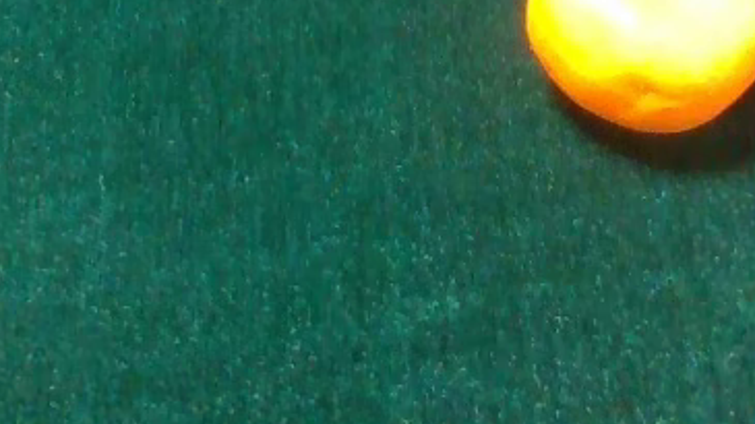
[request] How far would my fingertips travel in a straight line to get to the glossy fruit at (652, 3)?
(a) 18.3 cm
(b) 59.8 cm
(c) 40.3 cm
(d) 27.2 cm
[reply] d
